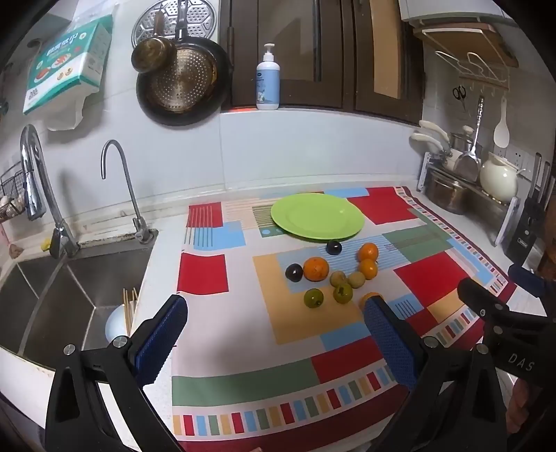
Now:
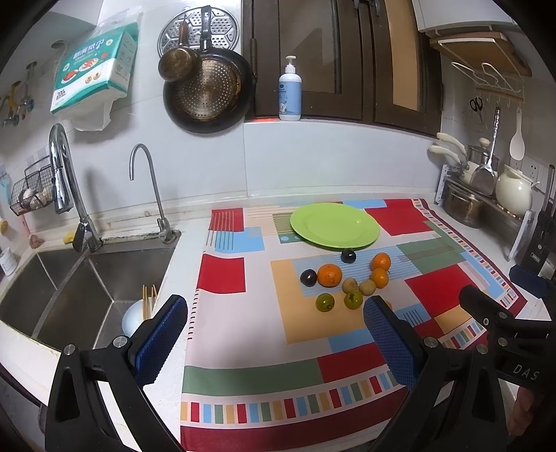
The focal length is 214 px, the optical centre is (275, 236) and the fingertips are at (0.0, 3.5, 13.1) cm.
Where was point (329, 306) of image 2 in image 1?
[318, 301]
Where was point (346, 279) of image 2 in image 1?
[334, 272]
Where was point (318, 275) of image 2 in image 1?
[304, 269]
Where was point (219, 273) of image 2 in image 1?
[200, 272]
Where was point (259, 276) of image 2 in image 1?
[241, 273]
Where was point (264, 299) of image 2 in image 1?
[249, 297]
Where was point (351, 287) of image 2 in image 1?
[340, 280]
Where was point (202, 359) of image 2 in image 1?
[190, 368]
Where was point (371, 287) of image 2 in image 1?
[360, 279]
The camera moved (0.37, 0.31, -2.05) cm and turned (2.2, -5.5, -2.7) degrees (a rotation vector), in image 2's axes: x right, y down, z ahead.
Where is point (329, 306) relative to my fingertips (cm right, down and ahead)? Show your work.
In image 1: (318, 301)
Lens distortion: small
Corrected for the turn = (318, 301) rotated by (-2.2, 5.5, 2.7) degrees = (337, 314)
Disparity in x = 337 − 329 = 8 px, too small to triangulate
Depth by eye ≈ 29.7 cm
Right of the camera ≈ 7.9 cm
Down from the camera ≈ 10.4 cm
Offset = (right, down, depth) − fingertips = (7.9, 10.4, 29.7) − (0.0, 3.5, 13.1) = (7.9, 6.9, 16.6) cm
Between the fingers? no
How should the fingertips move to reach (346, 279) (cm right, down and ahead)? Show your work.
In image 1: (334, 272)
Lens distortion: small
Corrected for the turn = (334, 272) rotated by (-2.2, 5.5, 2.7) degrees = (355, 285)
Disparity in x = 355 − 346 = 9 px, too small to triangulate
Depth by eye ≈ 33.2 cm
Right of the camera ≈ 11.7 cm
Down from the camera ≈ 7.2 cm
Offset = (right, down, depth) − fingertips = (11.7, 7.2, 33.2) − (0.0, 3.5, 13.1) = (11.7, 3.7, 20.1) cm
Between the fingers? no
